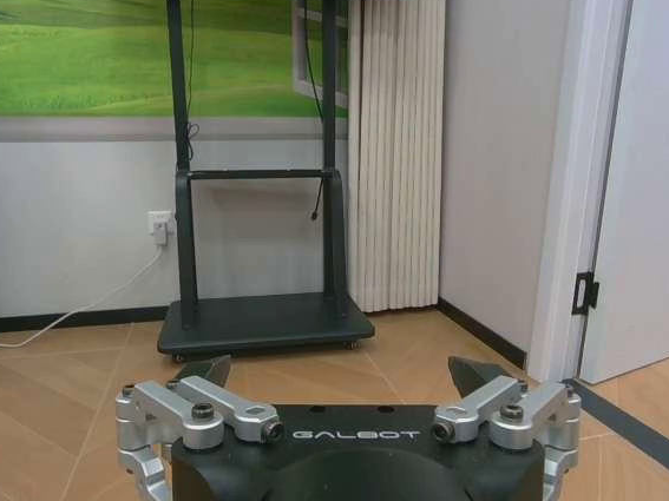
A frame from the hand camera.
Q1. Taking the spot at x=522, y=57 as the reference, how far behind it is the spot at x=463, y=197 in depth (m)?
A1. 0.35 m

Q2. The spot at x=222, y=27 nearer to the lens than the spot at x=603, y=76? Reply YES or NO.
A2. NO

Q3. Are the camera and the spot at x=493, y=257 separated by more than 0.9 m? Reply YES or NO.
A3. YES

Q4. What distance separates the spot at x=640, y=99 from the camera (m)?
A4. 1.20 m

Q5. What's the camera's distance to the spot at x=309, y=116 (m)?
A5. 1.76 m

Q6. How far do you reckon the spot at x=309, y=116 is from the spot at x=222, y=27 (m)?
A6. 0.43 m

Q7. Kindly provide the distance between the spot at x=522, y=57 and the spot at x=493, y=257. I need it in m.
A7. 0.62 m

